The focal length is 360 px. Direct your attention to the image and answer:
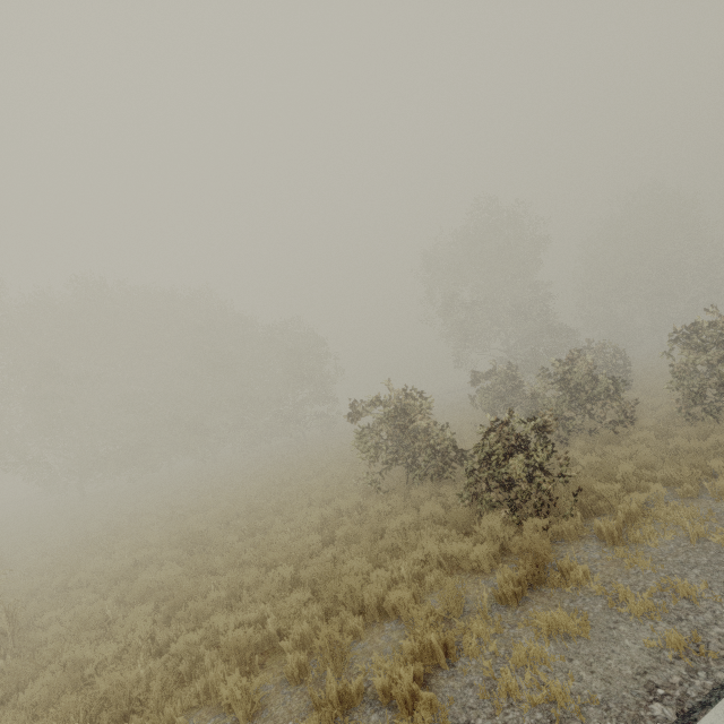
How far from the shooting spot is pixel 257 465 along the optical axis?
82.4 feet

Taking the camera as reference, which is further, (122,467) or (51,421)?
(122,467)

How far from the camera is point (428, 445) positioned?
36.2 feet

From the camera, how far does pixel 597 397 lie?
14.2 metres

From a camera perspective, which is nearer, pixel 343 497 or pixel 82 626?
pixel 82 626

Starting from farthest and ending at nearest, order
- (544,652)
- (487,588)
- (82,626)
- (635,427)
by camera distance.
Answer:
(635,427)
(82,626)
(487,588)
(544,652)

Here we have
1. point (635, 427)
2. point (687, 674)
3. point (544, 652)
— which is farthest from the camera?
point (635, 427)

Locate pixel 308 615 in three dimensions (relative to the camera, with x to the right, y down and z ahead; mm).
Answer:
(-940, 4445, 6336)

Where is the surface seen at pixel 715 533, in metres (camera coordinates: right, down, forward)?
(5.78, 2.80, 5.92)

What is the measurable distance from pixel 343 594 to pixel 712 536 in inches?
245

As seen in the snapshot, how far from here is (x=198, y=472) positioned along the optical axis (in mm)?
28969

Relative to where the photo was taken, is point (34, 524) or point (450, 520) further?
point (34, 524)

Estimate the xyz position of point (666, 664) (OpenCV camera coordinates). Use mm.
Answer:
(3339, 3314, 3965)

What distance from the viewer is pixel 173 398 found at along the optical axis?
33312 millimetres

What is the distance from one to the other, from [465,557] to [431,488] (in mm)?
4399

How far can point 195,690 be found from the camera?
5.31m

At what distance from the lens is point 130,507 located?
20531 millimetres

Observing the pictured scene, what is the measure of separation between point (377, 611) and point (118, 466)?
2784cm

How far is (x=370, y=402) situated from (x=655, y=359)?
34324 mm

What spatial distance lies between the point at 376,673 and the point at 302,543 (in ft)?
16.4
